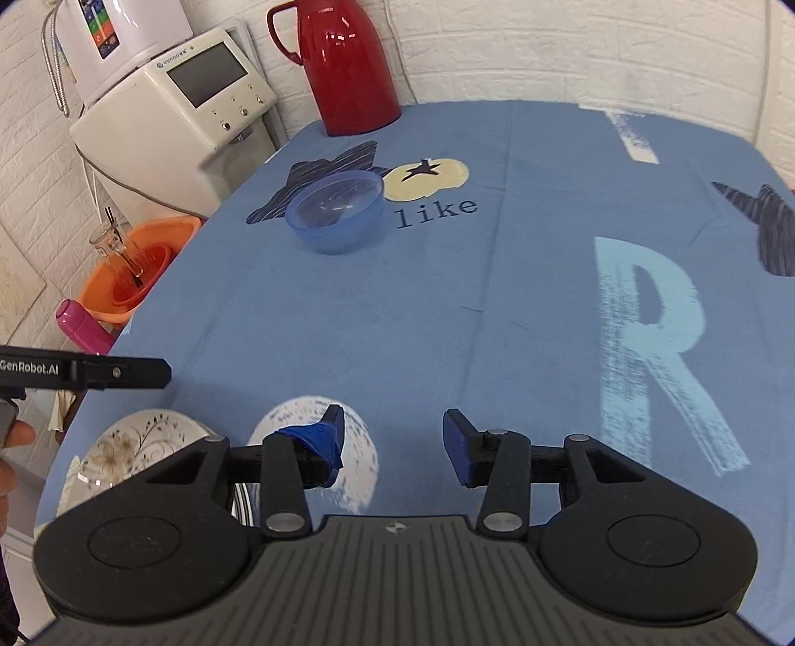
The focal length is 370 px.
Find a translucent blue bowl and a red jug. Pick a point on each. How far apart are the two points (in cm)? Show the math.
Translucent blue bowl: pixel (352, 218), depth ~ 32.1 cm
Red jug: pixel (343, 59), depth ~ 47.5 cm
Difference in the image plane ~ 32.9 cm
Depth difference = 47.5 - 32.1 = 15.4 cm
Straight-line distance = sqrt(difference in the image plane**2 + depth difference**2) = sqrt(32.9**2 + 15.4**2) = 36.3 cm
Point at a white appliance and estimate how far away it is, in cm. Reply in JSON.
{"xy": [180, 131], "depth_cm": 50.3}
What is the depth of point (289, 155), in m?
0.576
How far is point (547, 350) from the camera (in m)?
0.244
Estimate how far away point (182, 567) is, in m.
0.039
